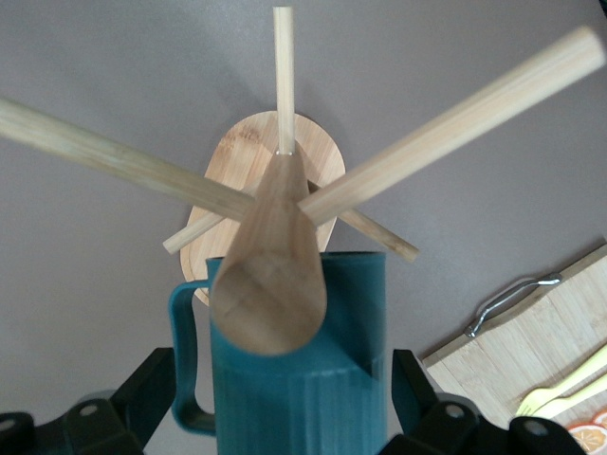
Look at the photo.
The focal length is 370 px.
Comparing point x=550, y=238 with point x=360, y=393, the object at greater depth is point x=550, y=238.
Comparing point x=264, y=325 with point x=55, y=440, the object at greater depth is point x=55, y=440.
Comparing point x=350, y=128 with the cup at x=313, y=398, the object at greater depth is point x=350, y=128.
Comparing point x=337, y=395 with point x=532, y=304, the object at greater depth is point x=532, y=304.
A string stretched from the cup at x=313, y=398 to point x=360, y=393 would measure 18 mm.
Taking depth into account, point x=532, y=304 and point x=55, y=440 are 434 mm apart.
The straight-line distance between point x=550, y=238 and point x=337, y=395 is 370 mm.
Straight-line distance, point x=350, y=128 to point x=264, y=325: 298 mm.
